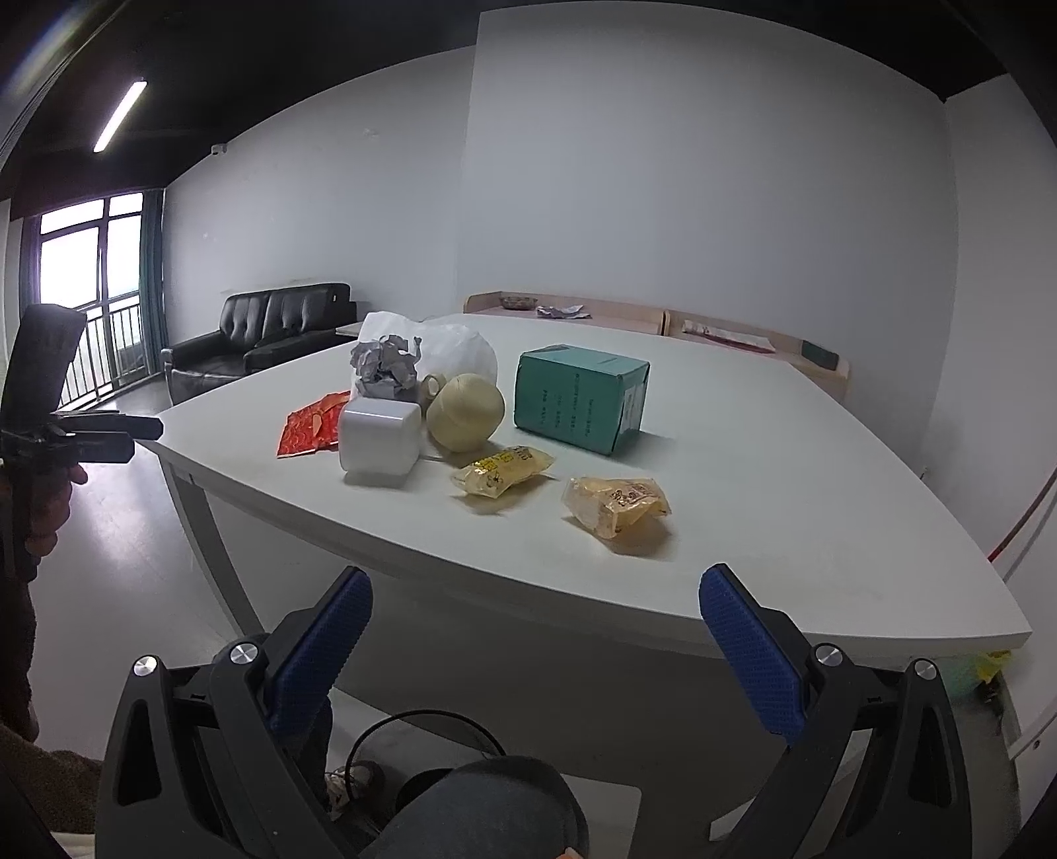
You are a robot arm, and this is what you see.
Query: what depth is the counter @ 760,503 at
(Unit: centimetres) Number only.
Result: 30.7
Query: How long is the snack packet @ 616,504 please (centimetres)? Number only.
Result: 6.9
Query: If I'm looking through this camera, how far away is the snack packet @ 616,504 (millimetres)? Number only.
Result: 244
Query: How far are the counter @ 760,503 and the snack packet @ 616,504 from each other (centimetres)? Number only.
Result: 15.7
